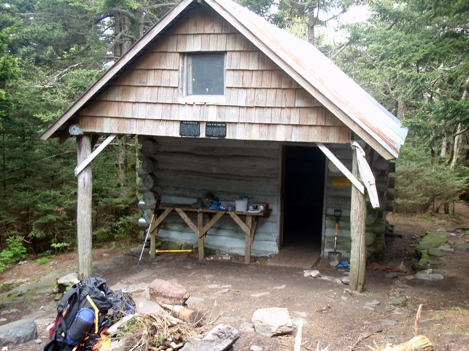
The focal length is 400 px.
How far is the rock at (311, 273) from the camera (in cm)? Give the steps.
Edge pixels: (303, 272), (320, 274)
Actual size ≈ 34.0 cm
Size in the image = √((320 - 303)² + (274 - 272)²) = 17 px
Distance = focal length × actual size / size in the image = 400 × 34.0 / 17 = 800.0 cm
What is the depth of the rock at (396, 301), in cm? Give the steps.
Edge pixels: (386, 302), (406, 299)
Actual size ≈ 33.3 cm
Size in the image = √((406 - 386)² + (302 - 299)²) = 20 px
Distance = focal length × actual size / size in the image = 400 × 33.3 / 20 = 666.0 cm
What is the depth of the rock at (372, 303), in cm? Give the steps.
Edge pixels: (364, 305), (379, 301)
Actual size ≈ 24.6 cm
Size in the image = √((379 - 364)² + (305 - 301)²) = 16 px
Distance = focal length × actual size / size in the image = 400 × 24.6 / 16 = 615.0 cm
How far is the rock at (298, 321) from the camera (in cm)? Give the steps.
Edge pixels: (292, 325), (308, 323)
Actual size ≈ 23.8 cm
Size in the image = √((308 - 292)² + (325 - 323)²) = 16 px
Distance = focal length × actual size / size in the image = 400 × 23.8 / 16 = 595.0 cm
